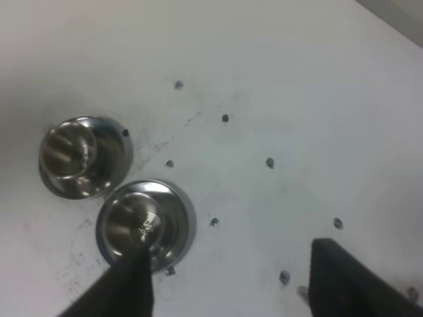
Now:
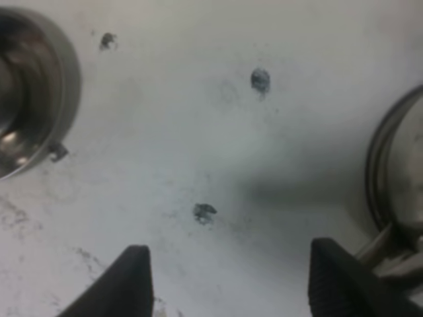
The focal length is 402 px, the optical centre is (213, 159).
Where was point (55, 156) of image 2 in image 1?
[168, 272]
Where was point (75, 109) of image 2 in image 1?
[186, 252]
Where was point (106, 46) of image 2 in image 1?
[213, 225]
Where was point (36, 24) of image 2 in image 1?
[182, 201]
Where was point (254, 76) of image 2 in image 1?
[282, 272]
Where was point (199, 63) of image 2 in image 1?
[257, 253]
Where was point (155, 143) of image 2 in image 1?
[221, 287]
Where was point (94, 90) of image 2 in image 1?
[199, 245]
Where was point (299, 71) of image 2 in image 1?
[305, 279]
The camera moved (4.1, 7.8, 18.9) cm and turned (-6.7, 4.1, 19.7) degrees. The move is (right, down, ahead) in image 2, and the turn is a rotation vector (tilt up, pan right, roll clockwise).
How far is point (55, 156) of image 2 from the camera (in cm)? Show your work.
In image 1: (168, 272)
Lens distortion: small
Corrected for the turn = (168, 272) rotated by (6.7, -4.1, -19.7) degrees = (173, 237)
Disparity in x = 173 - 55 = 118 px
Pixels from centre = 173 - 213 = -40 px
Depth = (focal length * move right - pixels from centre * move ahead) / disparity = (402 * 4.1 - (-40) * 18.9) / 118 = (1648.2 - (-756)) / 118 = 2404.2 / 118 = 20.4 cm
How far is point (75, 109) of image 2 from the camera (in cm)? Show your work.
In image 1: (186, 252)
Lens distortion: small
Corrected for the turn = (186, 252) rotated by (6.7, -4.1, -19.7) degrees = (183, 213)
Disparity in x = 183 - 75 = 108 px
Pixels from centre = 183 - 213 = -30 px
Depth = (focal length * move right - pixels from centre * move ahead) / disparity = (402 * 4.1 - (-30) * 18.9) / 108 = (1648.2 - (-567)) / 108 = 2215.2 / 108 = 20.5 cm
